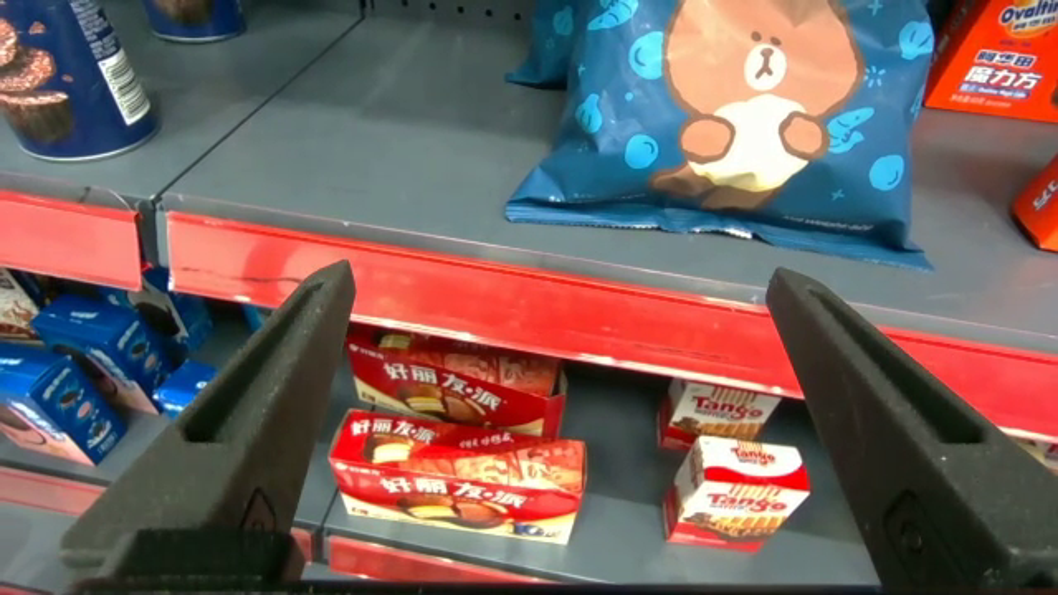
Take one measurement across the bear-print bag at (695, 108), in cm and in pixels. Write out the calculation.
Real span ≈ 16.3 cm
Edge pixels: (570, 94), (909, 133)
Span in the image = √((909 - 570)² + (133 - 94)²) = 341 px
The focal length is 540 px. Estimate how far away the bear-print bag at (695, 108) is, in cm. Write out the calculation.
Distance = focal length · real span / span in the image = 540 · 16.3 / 341 = 25.8 cm
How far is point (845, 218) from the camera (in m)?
0.278
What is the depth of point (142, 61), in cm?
37.8
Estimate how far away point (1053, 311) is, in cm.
25.8
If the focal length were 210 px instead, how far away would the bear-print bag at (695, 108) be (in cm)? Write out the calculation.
Distance = focal length · real span / span in the image = 210 · 16.3 / 341 = 10.0 cm
